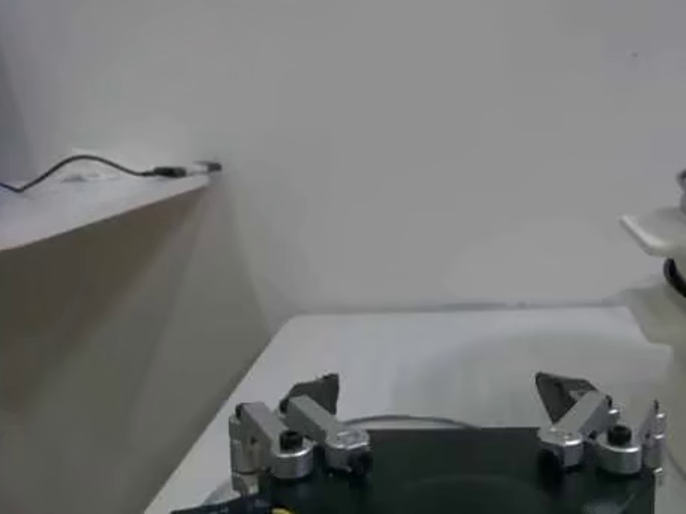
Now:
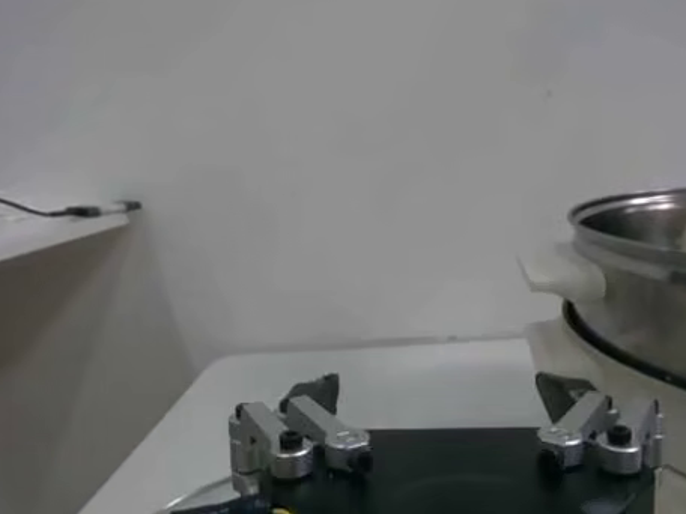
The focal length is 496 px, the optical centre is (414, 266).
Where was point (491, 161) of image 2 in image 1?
[571, 127]
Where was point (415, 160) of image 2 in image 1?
[493, 124]
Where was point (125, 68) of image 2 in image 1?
[209, 30]
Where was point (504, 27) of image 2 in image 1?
out of view
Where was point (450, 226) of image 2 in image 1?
[525, 192]
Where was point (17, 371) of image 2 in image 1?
[105, 323]
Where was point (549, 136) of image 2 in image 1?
[634, 100]
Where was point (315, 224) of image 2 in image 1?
[389, 188]
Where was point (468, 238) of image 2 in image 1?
[543, 205]
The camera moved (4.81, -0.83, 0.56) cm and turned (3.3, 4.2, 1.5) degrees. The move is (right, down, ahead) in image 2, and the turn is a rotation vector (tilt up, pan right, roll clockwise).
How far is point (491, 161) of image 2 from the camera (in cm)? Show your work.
Same point in image 1: (571, 127)
Lens distortion: small
Corrected for the turn = (571, 127) rotated by (-3.3, -4.2, -1.5) degrees = (527, 156)
Shift in x = 527 - 491 = 36 px
Pixels from centre = 527 - 414 = 113 px
Depth = (focal length · move right - pixels from centre · move ahead) / shift = (496 · 4.81 - 113 · 0.56) / 36 = (2385.76 - 63.28) / 36 = 2322.48 / 36 = 64.5 cm
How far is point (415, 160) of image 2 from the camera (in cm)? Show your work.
Same point in image 1: (493, 124)
Lens distortion: small
Corrected for the turn = (493, 124) rotated by (-3.3, -4.2, -1.5) degrees = (452, 154)
Shift in x = 452 - 415 = 37 px
Pixels from centre = 452 - 414 = 38 px
Depth = (focal length · move right - pixels from centre · move ahead) / shift = (496 · 4.81 - 38 · 0.56) / 37 = (2385.76 - 21.28) / 37 = 2364.48 / 37 = 63.9 cm
